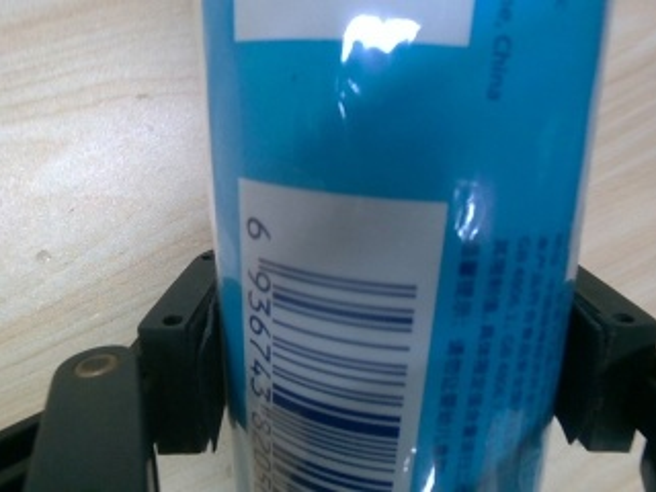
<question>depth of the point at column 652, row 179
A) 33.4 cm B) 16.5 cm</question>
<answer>B) 16.5 cm</answer>
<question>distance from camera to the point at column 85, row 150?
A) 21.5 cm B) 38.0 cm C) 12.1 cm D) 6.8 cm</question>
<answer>C) 12.1 cm</answer>
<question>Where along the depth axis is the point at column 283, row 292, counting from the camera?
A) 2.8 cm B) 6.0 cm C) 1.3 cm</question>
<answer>B) 6.0 cm</answer>
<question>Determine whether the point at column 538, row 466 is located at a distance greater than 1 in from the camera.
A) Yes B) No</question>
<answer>A) Yes</answer>
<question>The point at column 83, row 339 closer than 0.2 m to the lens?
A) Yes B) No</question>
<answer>A) Yes</answer>
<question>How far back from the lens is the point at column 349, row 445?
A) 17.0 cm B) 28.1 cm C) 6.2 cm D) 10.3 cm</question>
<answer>C) 6.2 cm</answer>
